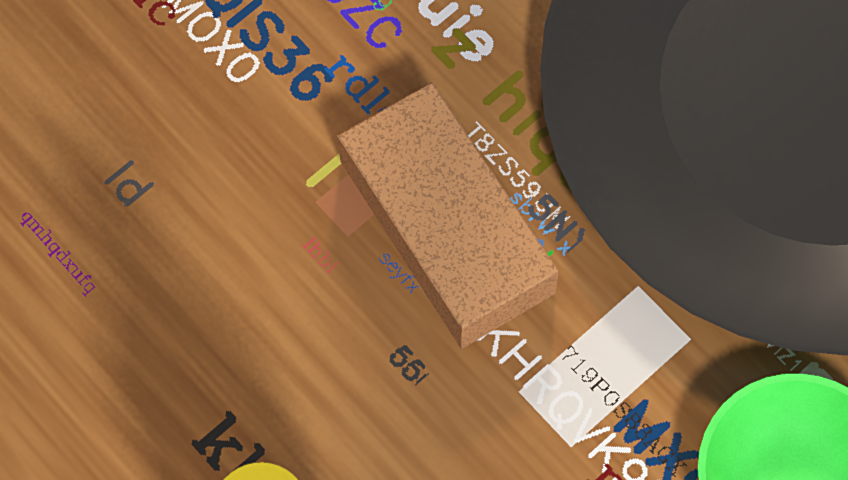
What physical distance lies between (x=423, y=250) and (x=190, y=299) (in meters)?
0.108

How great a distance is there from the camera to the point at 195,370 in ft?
2.953

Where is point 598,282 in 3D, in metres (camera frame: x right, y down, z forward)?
(0.076, 0.019, 0.911)

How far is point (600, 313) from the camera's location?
0.907 metres

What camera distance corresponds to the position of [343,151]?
0.907 m

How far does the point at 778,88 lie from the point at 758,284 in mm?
97

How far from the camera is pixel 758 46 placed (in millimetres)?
943

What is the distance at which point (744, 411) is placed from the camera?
87.4 centimetres

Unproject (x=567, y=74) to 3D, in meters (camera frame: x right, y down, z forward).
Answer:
(0.064, -0.074, 0.925)

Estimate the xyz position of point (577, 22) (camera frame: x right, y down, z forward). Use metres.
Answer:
(0.069, -0.098, 0.934)

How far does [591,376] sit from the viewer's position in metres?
0.897

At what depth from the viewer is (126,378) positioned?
2.950ft

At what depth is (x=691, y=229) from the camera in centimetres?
90.8

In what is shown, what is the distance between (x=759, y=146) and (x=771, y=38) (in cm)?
5.3

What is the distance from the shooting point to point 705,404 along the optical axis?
89.3cm

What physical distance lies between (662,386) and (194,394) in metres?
0.201

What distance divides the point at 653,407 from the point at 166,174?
23.9 centimetres

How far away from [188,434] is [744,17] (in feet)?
1.028
